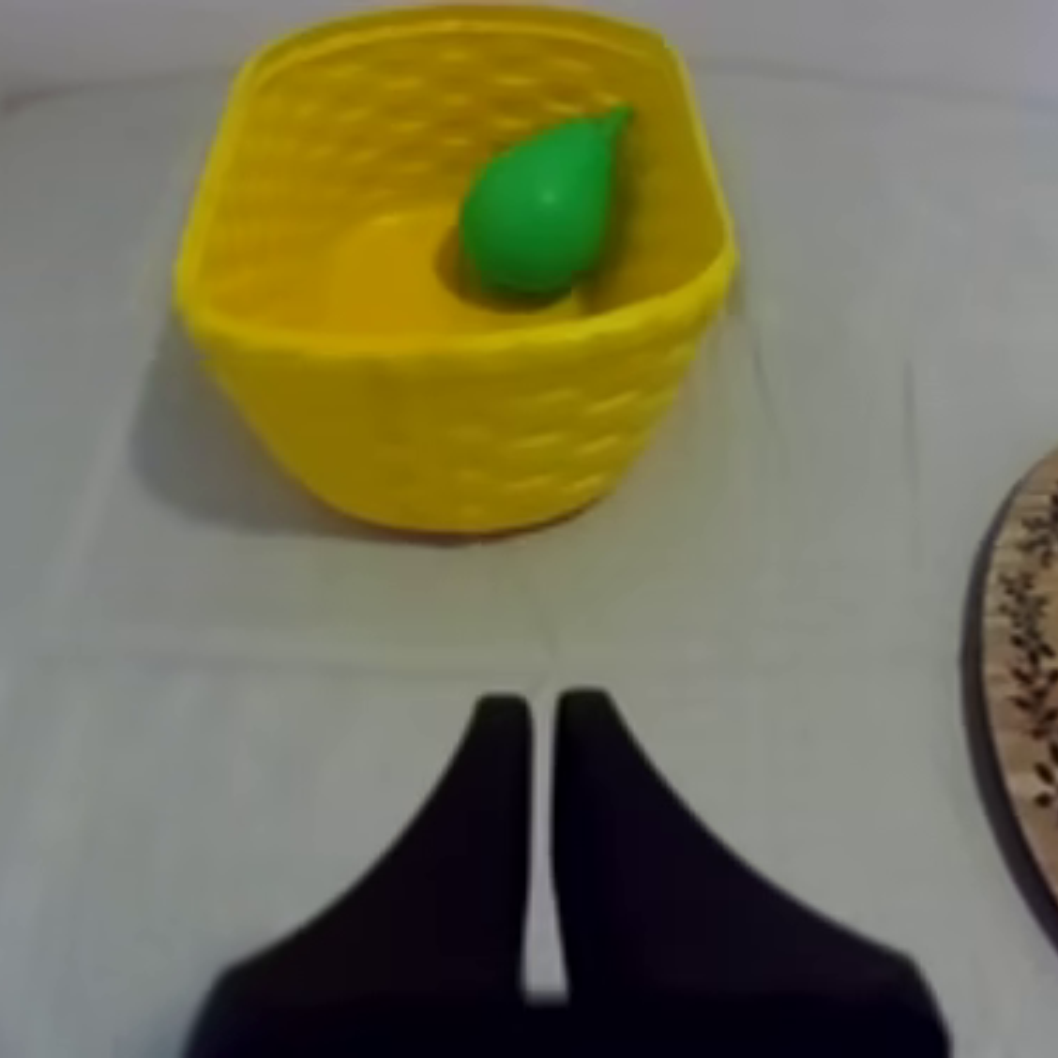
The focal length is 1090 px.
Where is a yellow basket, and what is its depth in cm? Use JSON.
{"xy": [423, 423], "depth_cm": 35.2}
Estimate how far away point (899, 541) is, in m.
0.421
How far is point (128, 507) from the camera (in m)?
0.440
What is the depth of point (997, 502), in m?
0.431
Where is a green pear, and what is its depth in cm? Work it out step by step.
Location: (541, 206)
Edge pixels: (468, 190), (615, 213)
Size in the image = sqrt((615 - 468)**2 + (213 - 190)**2) = 149 px
Physical size ~ 6.7 cm
Depth = focal length * physical size / size in the image = 1090 * 6.7 / 149 = 49.0 cm
